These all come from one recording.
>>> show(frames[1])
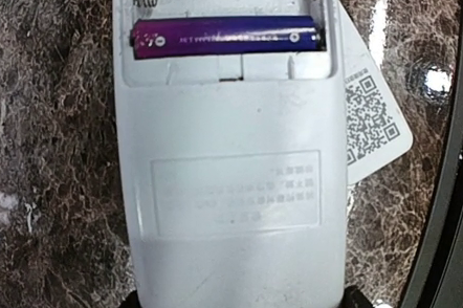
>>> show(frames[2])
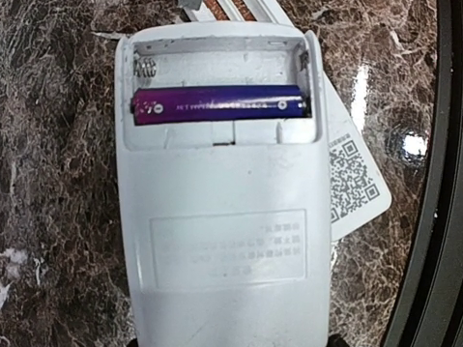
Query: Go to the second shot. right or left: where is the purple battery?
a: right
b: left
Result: b
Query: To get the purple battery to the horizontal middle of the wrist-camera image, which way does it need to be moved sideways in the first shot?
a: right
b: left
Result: a
